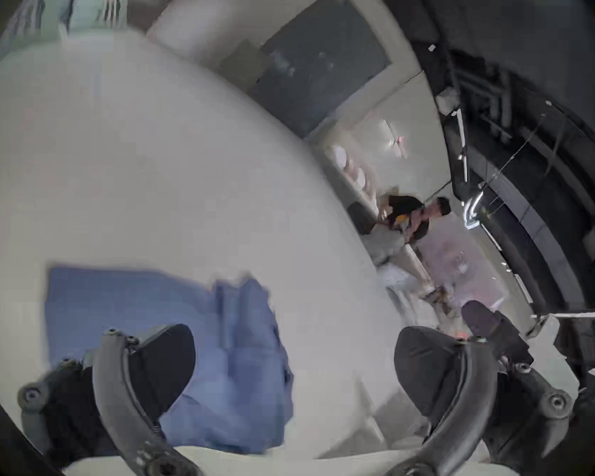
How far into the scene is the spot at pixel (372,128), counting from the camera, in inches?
About 120 inches from the camera.
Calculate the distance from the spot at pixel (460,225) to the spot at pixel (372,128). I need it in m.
Around 5.14 meters.
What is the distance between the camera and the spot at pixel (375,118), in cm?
I'd estimate 287 centimeters.
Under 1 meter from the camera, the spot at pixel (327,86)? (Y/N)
N
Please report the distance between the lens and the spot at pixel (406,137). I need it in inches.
About 129 inches from the camera.
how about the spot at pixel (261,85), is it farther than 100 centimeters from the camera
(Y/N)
Y
